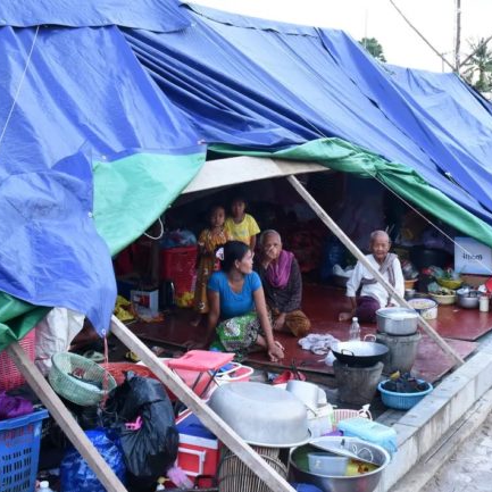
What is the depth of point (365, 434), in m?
4.324
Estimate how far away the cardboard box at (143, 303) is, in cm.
739.5
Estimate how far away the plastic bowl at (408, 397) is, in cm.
536.3
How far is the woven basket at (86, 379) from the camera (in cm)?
390.0
